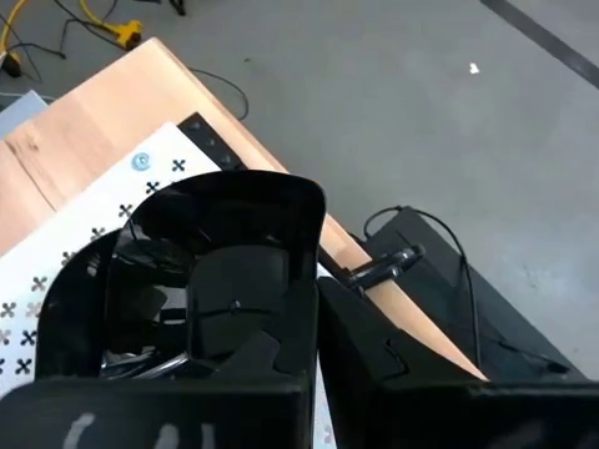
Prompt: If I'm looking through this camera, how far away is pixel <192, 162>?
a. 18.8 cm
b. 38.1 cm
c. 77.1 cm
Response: a.

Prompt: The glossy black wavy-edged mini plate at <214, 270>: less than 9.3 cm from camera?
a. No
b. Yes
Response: a.

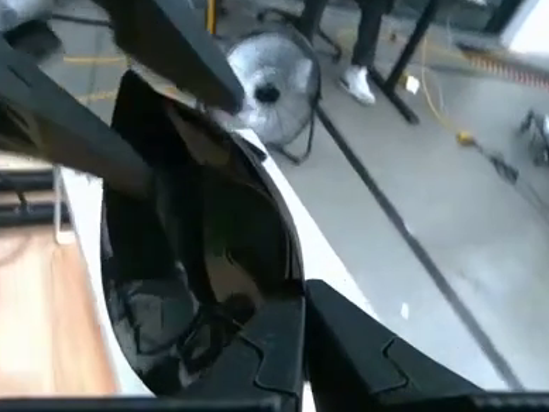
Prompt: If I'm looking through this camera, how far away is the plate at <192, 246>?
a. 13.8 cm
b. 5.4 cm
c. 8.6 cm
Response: a.

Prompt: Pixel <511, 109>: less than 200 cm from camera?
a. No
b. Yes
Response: a.

